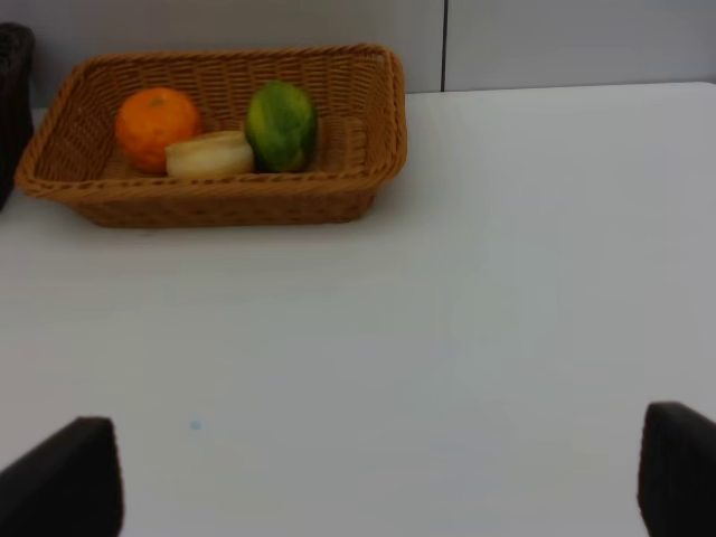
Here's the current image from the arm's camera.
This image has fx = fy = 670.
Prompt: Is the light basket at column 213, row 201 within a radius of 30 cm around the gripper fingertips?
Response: No.

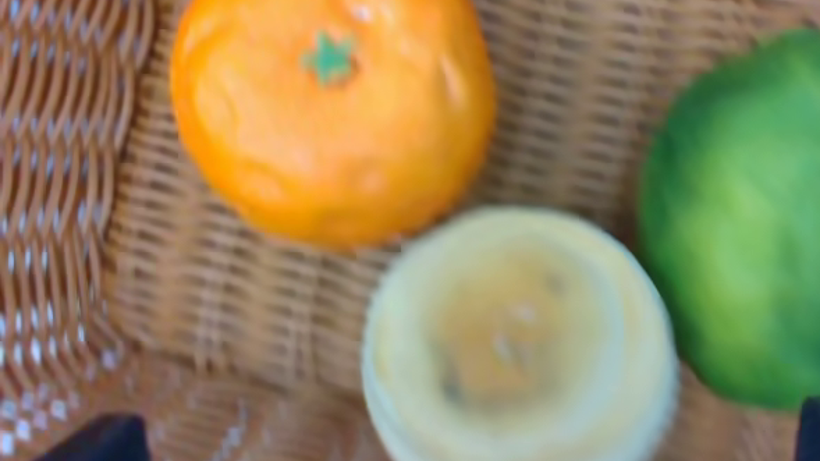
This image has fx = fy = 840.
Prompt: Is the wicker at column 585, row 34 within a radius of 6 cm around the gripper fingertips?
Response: No.

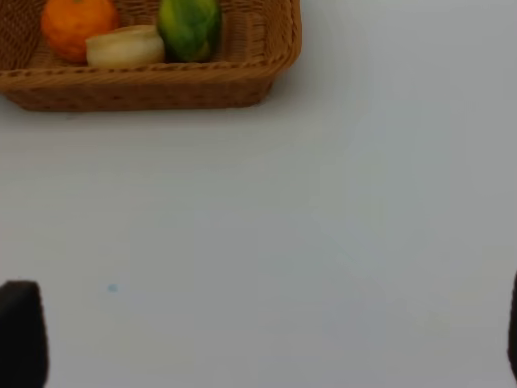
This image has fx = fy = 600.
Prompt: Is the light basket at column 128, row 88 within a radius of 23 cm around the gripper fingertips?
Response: No.

